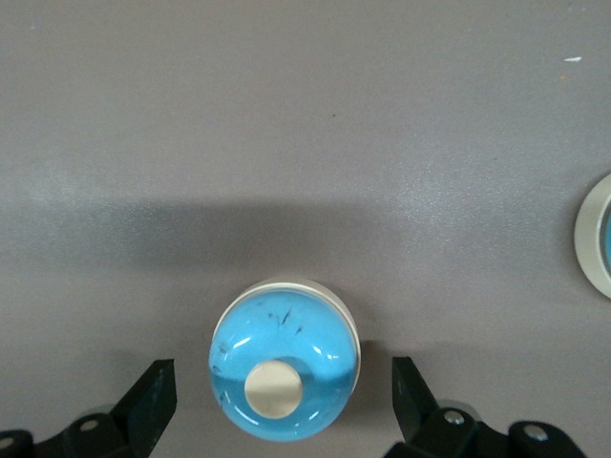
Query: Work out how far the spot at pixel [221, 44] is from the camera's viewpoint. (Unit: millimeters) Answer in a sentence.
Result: From the viewpoint of this photo, the spot at pixel [221, 44] is 164 millimeters away.
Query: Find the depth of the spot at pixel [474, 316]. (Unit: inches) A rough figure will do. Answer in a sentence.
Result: The depth of the spot at pixel [474, 316] is 6 inches.
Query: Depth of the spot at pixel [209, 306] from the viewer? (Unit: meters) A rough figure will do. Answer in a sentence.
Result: The depth of the spot at pixel [209, 306] is 0.17 meters.
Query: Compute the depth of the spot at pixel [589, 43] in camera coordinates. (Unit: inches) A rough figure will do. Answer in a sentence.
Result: The camera is separated from the spot at pixel [589, 43] by 6 inches.
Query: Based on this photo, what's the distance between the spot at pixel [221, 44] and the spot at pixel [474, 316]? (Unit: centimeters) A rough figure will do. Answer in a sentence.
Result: Measured point to point, the spot at pixel [221, 44] and the spot at pixel [474, 316] are 16 centimeters apart.
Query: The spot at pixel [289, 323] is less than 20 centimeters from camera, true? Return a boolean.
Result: True
